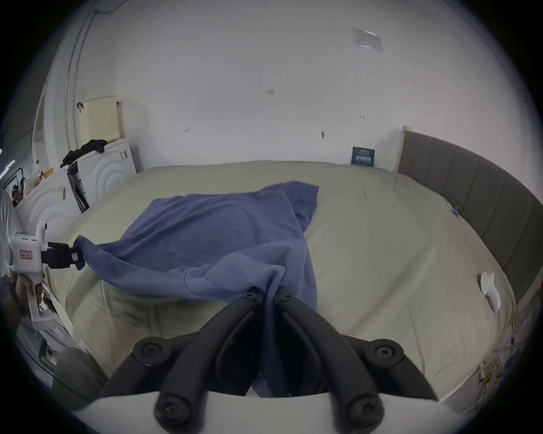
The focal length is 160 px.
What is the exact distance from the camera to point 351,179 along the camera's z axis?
675mm

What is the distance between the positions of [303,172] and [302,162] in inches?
8.36

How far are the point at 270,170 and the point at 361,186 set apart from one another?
0.45 m

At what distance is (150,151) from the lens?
1102mm

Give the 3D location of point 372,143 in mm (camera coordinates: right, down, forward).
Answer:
(710, -520, 905)

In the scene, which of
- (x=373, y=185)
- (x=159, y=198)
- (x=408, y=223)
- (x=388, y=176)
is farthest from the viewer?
(x=388, y=176)

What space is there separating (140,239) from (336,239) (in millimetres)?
490

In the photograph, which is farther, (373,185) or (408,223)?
(373,185)

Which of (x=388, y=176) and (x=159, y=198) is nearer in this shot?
(x=159, y=198)

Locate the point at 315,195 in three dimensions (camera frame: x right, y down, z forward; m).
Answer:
(0.139, -0.070, 0.491)

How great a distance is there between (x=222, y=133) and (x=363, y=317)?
1196 mm

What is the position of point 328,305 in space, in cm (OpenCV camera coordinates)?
(9.3, 14.2, 22.5)

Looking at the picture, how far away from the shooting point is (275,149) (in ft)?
3.37

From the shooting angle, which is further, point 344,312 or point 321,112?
point 321,112

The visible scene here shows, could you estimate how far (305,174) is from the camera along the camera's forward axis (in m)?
0.74

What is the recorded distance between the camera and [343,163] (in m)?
1.02

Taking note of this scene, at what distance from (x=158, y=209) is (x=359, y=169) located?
103.6 centimetres

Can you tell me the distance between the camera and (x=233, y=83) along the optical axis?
0.80 metres

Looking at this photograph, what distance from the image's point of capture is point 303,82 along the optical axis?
762 mm

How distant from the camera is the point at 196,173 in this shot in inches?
32.92

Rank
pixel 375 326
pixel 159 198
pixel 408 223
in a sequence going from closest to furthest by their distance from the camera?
pixel 375 326 < pixel 408 223 < pixel 159 198

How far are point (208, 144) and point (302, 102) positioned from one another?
720mm

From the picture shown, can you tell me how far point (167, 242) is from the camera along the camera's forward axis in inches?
12.90
